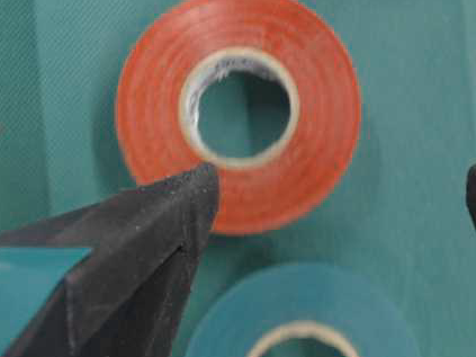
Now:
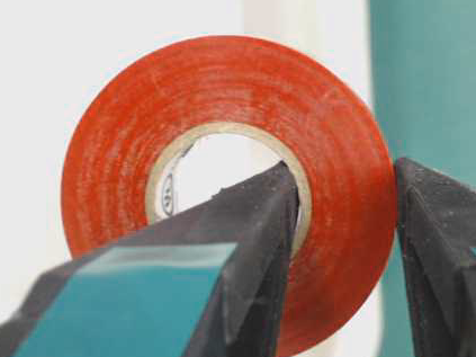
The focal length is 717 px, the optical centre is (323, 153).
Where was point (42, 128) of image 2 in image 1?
out of view
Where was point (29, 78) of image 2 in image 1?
out of view
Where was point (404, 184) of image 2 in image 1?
on the gripper
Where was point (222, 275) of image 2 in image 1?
on the gripper
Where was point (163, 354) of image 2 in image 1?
on the gripper
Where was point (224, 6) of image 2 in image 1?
out of view
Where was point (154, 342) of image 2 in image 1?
on the gripper
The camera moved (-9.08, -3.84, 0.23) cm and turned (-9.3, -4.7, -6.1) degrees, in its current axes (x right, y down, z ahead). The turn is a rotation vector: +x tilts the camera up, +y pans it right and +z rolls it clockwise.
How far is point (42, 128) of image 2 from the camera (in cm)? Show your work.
In image 1: out of view, so can't triangulate
Depth by eye: about 23.5 cm
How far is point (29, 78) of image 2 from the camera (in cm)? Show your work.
In image 1: out of view, so can't triangulate
Depth by eye: about 23.4 cm
